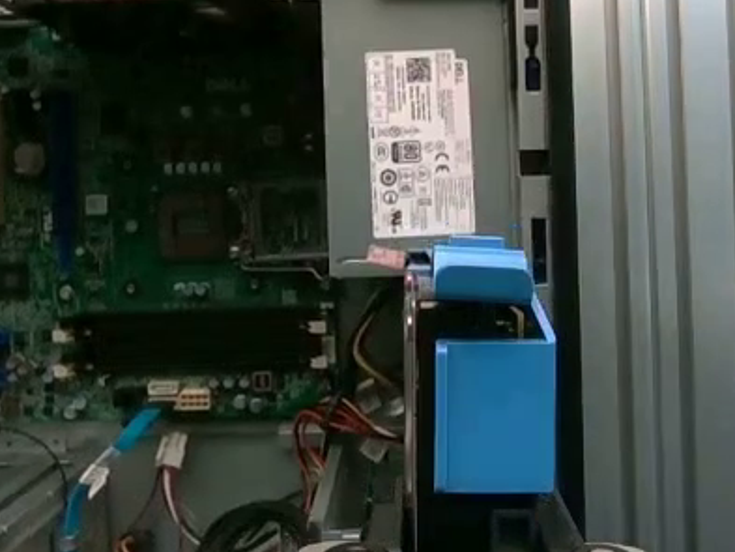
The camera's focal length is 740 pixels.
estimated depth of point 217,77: 44.2 cm
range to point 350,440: 43.9 cm
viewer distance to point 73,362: 45.1 cm
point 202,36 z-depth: 40.4 cm
